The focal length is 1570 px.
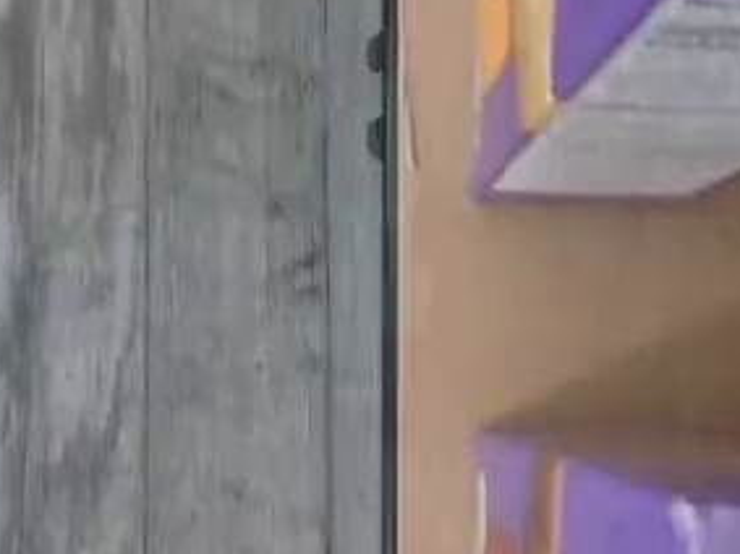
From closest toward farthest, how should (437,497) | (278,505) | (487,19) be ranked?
(487,19), (437,497), (278,505)

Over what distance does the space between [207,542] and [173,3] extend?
5.55 inches

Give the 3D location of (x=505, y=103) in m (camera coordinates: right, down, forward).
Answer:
(0.024, -0.030, 0.273)

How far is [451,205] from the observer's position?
349 millimetres

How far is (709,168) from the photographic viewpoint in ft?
0.919

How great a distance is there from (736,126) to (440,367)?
4.97 inches

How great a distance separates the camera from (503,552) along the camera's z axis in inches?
10.88

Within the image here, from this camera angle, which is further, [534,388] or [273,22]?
[273,22]

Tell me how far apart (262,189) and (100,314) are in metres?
0.053

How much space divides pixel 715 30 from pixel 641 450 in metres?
0.089

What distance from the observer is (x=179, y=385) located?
41.2 cm

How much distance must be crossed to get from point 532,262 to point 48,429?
14.0 centimetres

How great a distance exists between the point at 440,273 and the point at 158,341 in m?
0.097

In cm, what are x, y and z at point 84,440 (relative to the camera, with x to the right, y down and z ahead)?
(-7.3, 4.2, 41.0)

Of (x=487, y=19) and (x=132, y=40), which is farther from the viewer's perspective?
(x=132, y=40)

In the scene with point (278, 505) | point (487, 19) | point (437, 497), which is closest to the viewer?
point (487, 19)

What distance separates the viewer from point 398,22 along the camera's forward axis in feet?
1.158

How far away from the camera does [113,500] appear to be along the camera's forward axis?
409mm

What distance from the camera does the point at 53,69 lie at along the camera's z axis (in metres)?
0.415

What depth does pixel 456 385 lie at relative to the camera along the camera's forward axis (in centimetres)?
34.6

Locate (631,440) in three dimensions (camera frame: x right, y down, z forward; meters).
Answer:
(0.046, 0.028, 0.273)

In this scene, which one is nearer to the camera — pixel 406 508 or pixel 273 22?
pixel 406 508

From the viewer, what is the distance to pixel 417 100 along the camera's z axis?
13.78 inches
